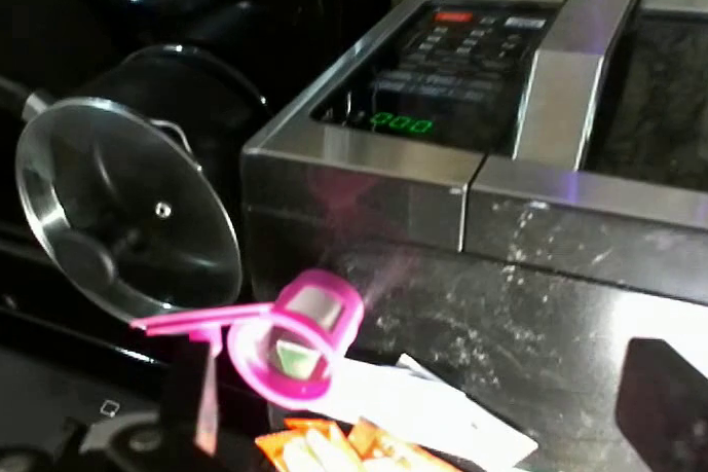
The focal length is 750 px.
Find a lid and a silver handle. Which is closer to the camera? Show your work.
Lid: pixel (132, 227), depth ≈ 55.7 cm
Silver handle: pixel (560, 99), depth ≈ 28.3 cm
Depths: 28.3 < 55.7
Closer to the camera: silver handle
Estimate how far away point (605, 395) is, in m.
0.298
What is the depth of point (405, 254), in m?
0.302
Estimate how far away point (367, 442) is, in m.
0.381
